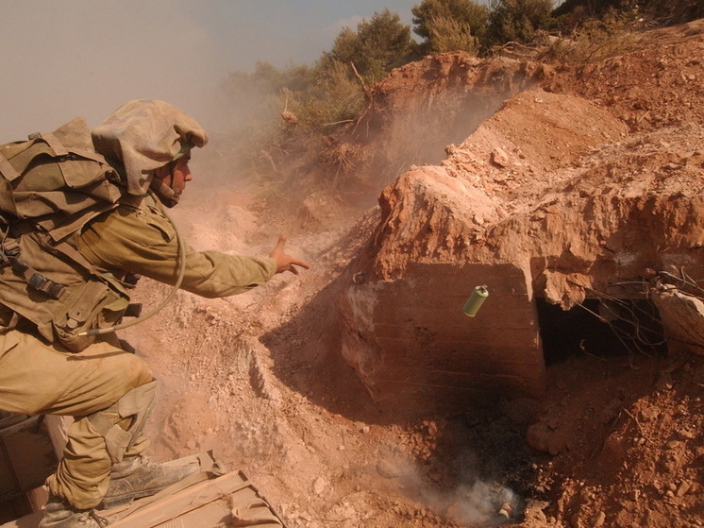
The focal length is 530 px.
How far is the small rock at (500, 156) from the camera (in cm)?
443.0
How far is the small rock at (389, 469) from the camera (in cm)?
356.0
